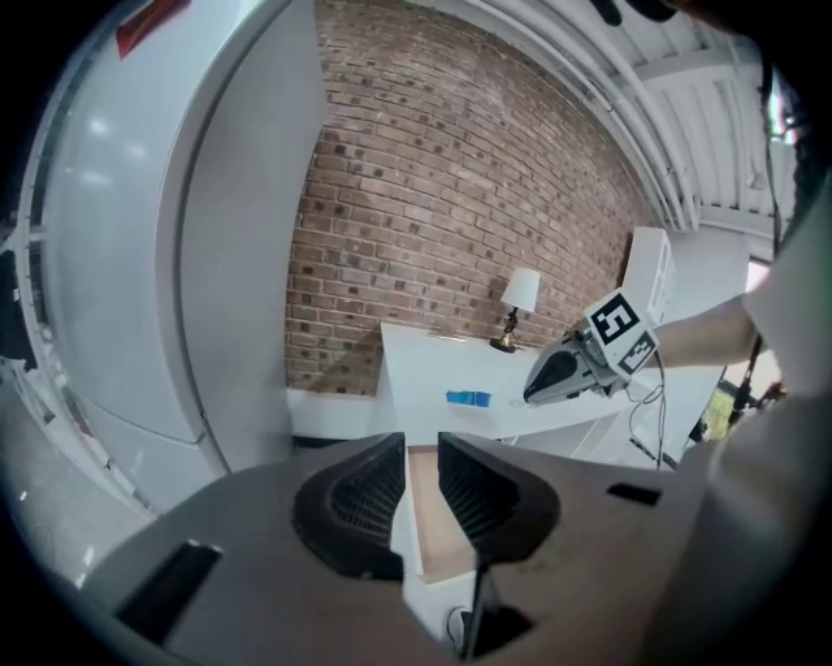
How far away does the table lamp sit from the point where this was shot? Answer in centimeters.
76.4 centimeters
